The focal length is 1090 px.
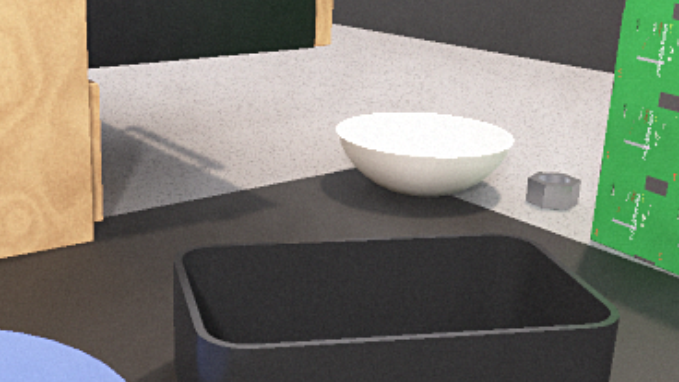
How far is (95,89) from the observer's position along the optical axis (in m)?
0.640

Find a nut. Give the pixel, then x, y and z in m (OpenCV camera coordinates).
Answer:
[552, 191], at (0.146, 0.001, 0.759)

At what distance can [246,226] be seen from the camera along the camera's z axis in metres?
0.694

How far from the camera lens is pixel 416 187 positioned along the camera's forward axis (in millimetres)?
752

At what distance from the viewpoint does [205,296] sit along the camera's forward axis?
0.511 m

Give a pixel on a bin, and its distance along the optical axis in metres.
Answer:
(386, 375), 0.422 metres

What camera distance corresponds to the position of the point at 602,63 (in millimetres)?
1254

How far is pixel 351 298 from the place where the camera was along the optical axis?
53.1 centimetres

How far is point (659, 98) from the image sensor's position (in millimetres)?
647
